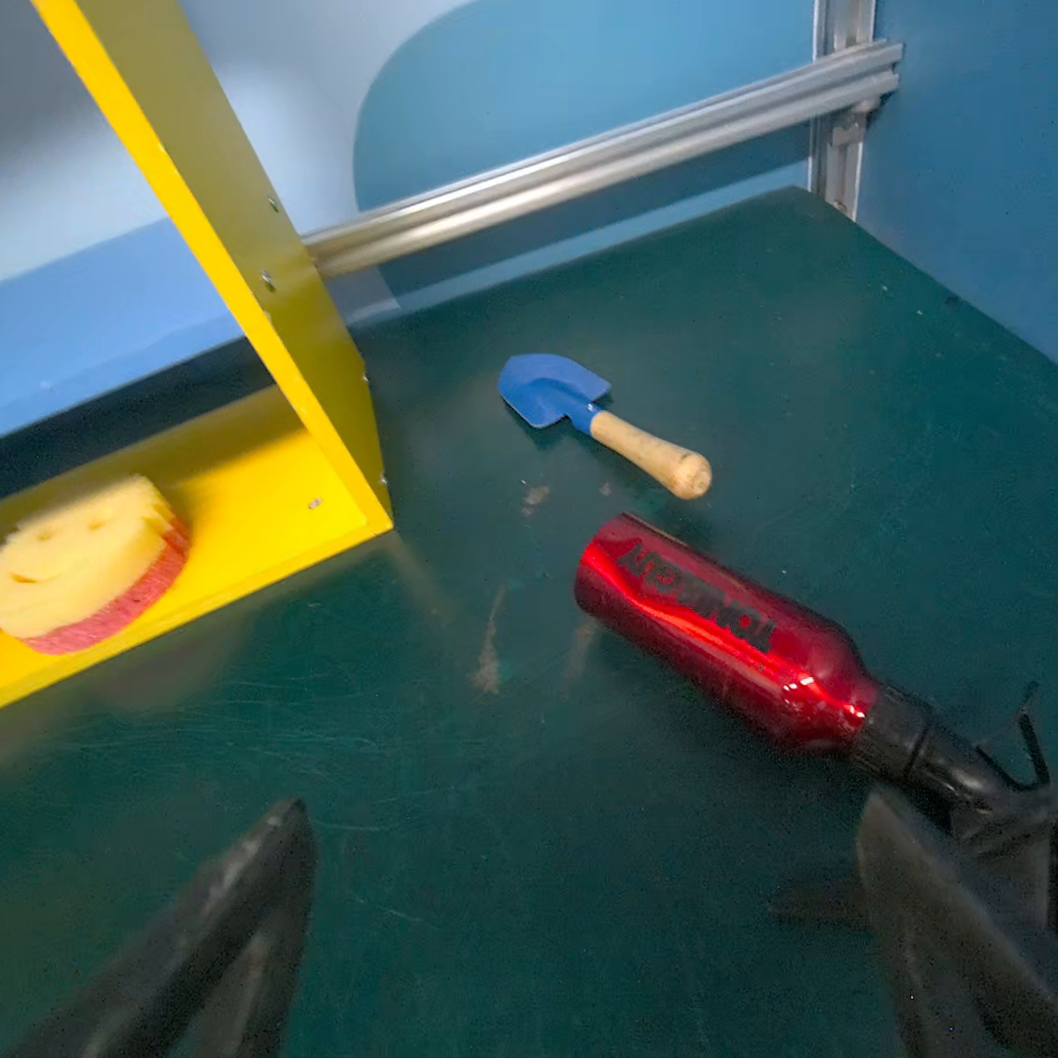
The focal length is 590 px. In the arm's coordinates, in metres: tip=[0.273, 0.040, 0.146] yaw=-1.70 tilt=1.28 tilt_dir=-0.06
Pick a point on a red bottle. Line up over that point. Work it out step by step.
Red bottle: at (721, 631)
Spot straight below the gripper: (664, 984)
Offset right in the image ≈ 0.037 m
Offset up in the image ≈ 0.089 m
Image right, in the arm's axes = (cos(yaw), sin(yaw)) = (cos(-1.70), sin(-1.70)) = (-0.129, -0.992)
Image up, in the arm's axes = (-sin(yaw), cos(yaw)) = (0.992, -0.129)
Move = offset right · image right + offset up · image up = 0.037 · (-0.129, -0.992) + 0.089 · (0.992, -0.129) = (0.084, -0.048) m
Goal = tip + move = (0.273, 0.040) + (0.084, -0.048) = (0.357, -0.008) m
Distance to move = √(0.084² + (-0.048)²) = 0.097 m
Lined up already (within 0.02 m)? 0.097 ≥ 0.02, so no
